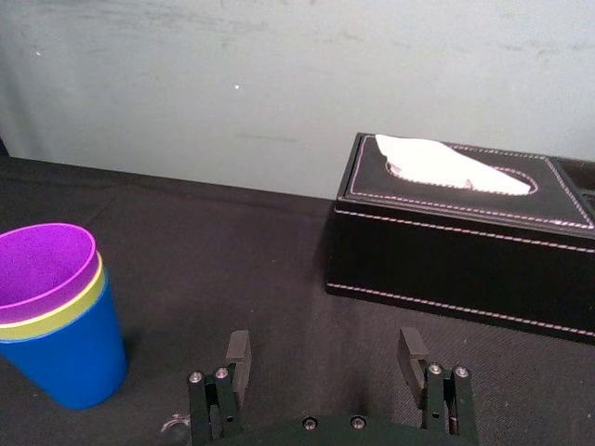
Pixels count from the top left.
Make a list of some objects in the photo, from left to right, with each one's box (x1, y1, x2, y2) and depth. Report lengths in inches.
purple cup: [0, 223, 99, 323], 8.4 in
blue cup: [0, 272, 126, 409], 7.8 in
yellow cup: [0, 252, 105, 340], 7.0 in
black leather tissue box: [325, 134, 595, 343], 9.8 in

